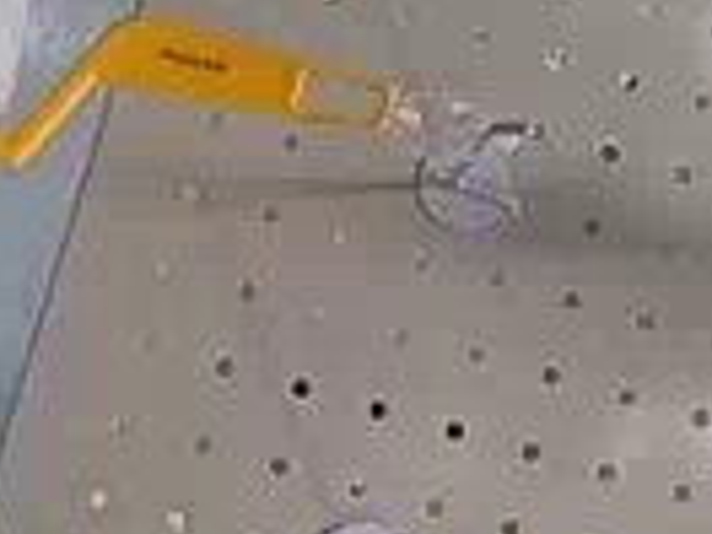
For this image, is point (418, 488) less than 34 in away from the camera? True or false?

True.

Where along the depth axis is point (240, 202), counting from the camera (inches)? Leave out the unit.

17.1

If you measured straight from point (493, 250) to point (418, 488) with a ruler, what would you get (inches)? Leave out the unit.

3.6

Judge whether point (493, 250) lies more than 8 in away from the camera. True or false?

True.

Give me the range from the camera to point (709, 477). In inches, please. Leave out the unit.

16.5

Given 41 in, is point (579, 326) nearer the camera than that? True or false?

True.

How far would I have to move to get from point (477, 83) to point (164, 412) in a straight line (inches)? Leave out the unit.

6.6

